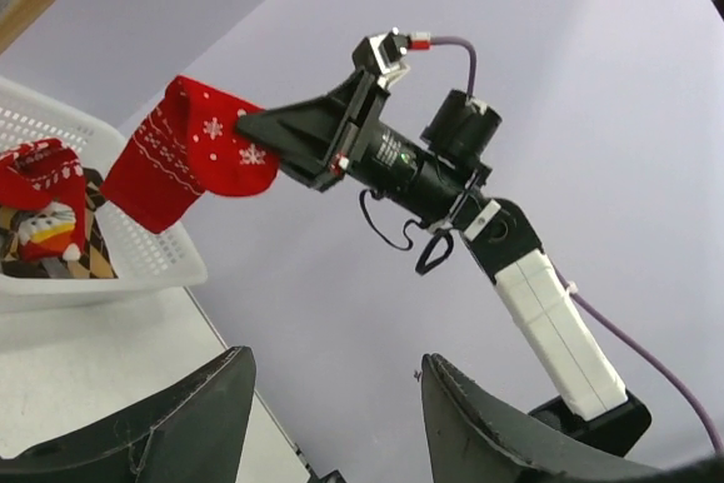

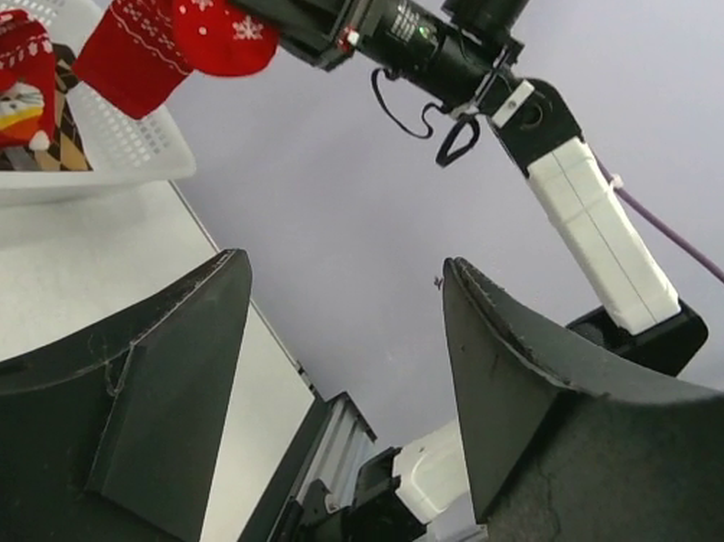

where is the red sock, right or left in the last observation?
left
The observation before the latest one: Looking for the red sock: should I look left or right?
left
